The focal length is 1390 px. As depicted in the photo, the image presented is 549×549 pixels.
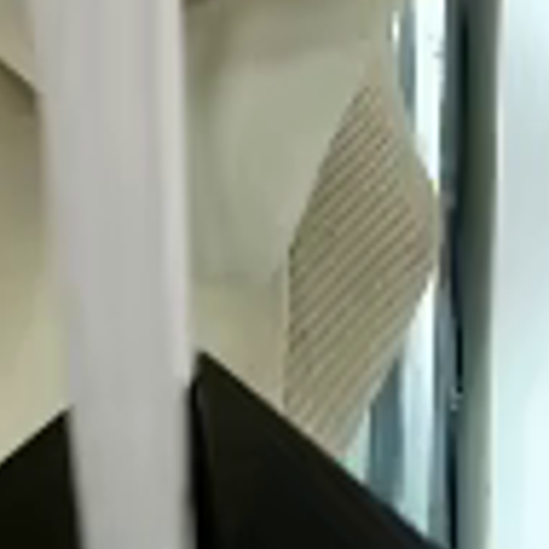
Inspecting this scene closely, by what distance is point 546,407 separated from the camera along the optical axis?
1.140 ft

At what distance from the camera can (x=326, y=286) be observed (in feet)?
1.04

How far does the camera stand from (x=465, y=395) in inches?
13.70

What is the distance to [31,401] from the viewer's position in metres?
0.29

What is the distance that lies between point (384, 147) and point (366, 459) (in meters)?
0.08

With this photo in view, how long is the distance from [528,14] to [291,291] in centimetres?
9.7

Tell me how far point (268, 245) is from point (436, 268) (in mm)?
62

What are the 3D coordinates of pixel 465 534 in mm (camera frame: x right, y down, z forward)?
(46, 63, 346)

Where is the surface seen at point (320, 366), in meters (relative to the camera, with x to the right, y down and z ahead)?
(0.010, 0.021, 0.318)

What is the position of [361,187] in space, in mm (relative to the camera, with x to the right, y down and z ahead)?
(19, -20, 317)

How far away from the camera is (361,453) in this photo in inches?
13.63

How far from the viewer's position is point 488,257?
347 millimetres

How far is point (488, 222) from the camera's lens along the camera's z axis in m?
0.35

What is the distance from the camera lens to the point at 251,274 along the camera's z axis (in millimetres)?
309

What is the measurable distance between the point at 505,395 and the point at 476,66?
0.08 meters

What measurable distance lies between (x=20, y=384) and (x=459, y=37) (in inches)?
5.59

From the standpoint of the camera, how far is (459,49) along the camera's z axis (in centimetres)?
35.1
